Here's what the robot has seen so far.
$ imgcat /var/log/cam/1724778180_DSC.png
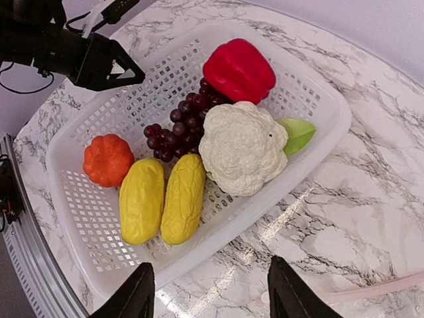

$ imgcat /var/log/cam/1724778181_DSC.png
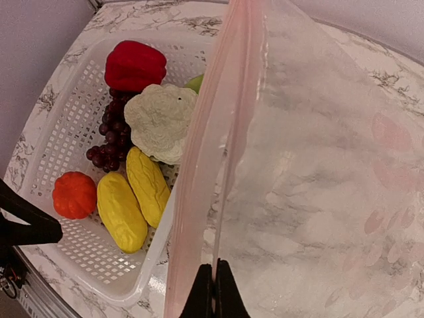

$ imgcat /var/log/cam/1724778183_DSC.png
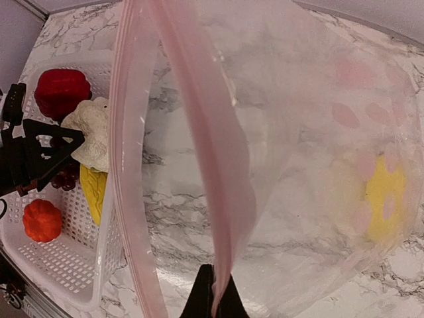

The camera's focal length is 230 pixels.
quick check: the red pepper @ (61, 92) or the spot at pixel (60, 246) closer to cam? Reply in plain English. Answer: Checking the red pepper @ (61, 92) against the spot at pixel (60, 246), the one with less depth is the red pepper @ (61, 92).
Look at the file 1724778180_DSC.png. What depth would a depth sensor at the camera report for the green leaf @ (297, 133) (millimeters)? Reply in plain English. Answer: By my estimate, the green leaf @ (297, 133) is 267 mm from the camera.
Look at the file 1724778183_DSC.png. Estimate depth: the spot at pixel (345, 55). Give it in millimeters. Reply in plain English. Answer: The image puts the spot at pixel (345, 55) at a depth of 282 mm.
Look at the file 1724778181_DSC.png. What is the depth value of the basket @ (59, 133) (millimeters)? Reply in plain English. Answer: The basket @ (59, 133) is at a depth of 324 mm.
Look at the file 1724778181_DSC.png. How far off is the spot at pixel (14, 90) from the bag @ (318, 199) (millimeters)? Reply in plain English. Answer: The Euclidean distance from the bag @ (318, 199) to the spot at pixel (14, 90) measures 763 mm.
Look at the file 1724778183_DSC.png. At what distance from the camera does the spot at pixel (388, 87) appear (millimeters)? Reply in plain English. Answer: The spot at pixel (388, 87) is at a depth of 257 mm.
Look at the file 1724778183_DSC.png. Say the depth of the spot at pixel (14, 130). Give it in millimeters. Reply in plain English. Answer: The camera sees the spot at pixel (14, 130) at a depth of 303 mm.
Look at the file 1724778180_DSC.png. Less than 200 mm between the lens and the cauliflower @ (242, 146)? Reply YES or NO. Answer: NO.
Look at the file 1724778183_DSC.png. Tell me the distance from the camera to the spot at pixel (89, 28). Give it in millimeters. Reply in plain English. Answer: The camera is separated from the spot at pixel (89, 28) by 424 mm.
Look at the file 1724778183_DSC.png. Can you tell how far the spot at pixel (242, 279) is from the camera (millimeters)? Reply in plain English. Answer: From the lens, the spot at pixel (242, 279) is about 286 mm away.
